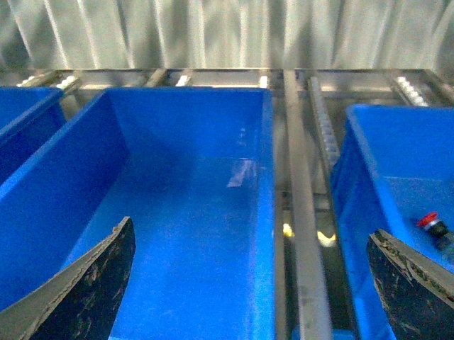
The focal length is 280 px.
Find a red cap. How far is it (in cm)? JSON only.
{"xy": [430, 216], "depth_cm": 48.4}
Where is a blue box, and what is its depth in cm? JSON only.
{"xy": [177, 159], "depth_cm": 69.3}
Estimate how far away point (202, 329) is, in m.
0.382
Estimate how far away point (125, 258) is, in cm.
9.0
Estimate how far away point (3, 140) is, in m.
0.530
